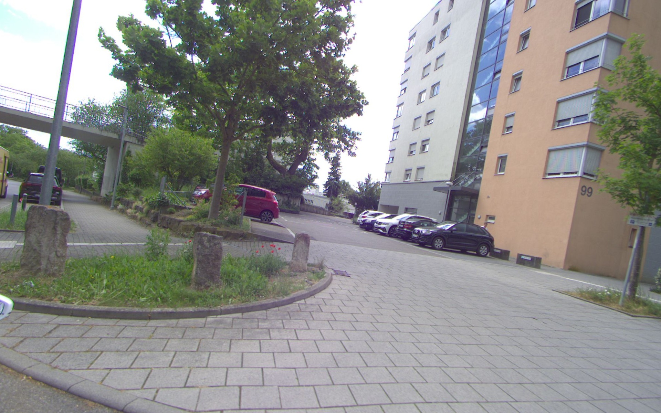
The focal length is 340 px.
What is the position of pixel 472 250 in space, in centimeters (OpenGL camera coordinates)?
(728, -175, -1761)

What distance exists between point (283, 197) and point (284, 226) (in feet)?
55.3

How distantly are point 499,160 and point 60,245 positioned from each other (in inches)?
970

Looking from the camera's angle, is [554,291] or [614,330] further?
[554,291]

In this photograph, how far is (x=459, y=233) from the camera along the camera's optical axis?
17275 millimetres

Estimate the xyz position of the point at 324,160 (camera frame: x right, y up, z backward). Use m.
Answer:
(-0.77, 5.09, -32.52)

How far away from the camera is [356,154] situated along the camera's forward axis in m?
36.7

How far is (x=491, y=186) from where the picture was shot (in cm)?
2372

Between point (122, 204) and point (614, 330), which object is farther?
point (122, 204)

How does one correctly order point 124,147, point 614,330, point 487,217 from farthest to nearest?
point 124,147 → point 487,217 → point 614,330

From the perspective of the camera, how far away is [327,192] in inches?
2502

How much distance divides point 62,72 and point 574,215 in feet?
67.7

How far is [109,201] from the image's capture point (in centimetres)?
2510

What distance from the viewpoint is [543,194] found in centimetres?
1941

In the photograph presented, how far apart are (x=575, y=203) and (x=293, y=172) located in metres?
23.9

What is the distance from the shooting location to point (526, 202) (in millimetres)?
20518

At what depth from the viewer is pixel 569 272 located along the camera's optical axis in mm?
16253

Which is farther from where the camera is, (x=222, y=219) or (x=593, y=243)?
(x=593, y=243)

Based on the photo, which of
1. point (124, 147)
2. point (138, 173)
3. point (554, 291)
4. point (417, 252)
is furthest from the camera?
point (124, 147)

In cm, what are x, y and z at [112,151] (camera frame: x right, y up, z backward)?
(-1931, 541, -2993)

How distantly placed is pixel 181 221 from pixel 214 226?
126 centimetres

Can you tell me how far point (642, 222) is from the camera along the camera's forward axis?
809 cm

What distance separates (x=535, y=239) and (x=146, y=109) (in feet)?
116
